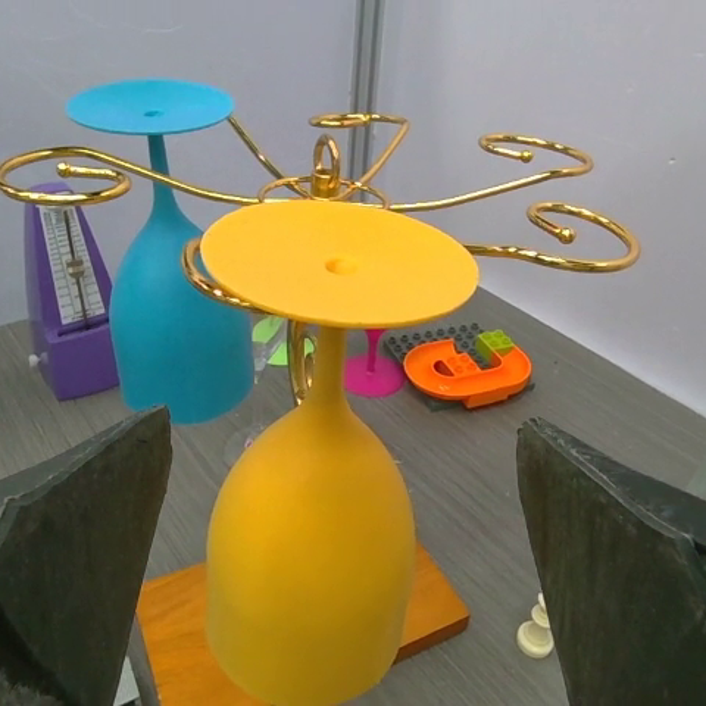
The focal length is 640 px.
How far is the small wooden block laterally from where the fingertips are? Answer in metres. Return JSON. Use signs: + is right. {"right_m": 0.063}
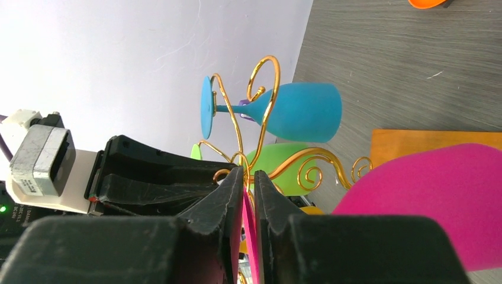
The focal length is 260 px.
How far is the wooden block laterally from where the fingertips are? Answer in metres. Return JSON. Count right as positive. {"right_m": 0.245}
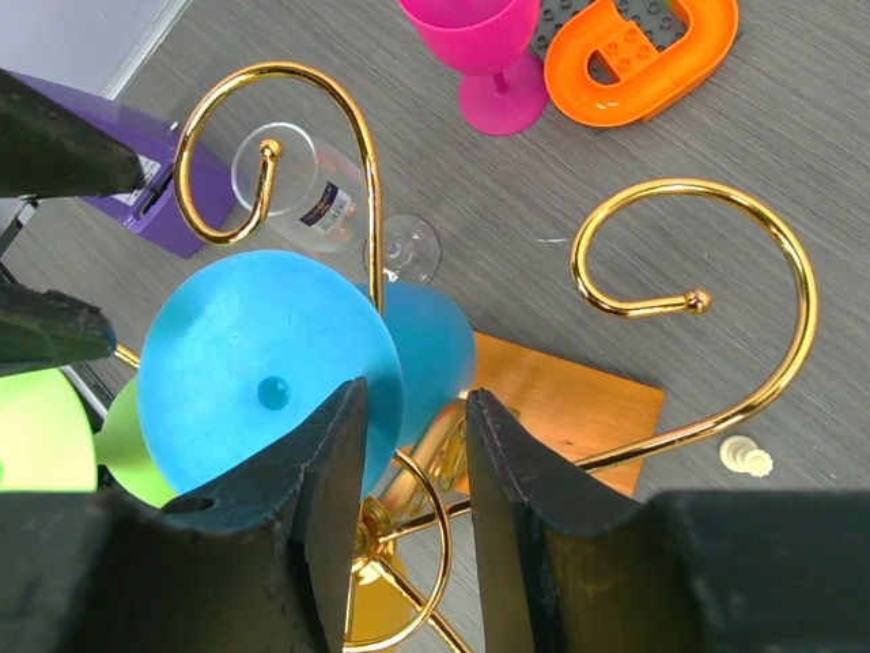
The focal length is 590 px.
How far is the wooden block @ (589, 411) laterally from where the fingertips are? Answer in metres. Return JSON. Use signs: + is right. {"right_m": 0.122}
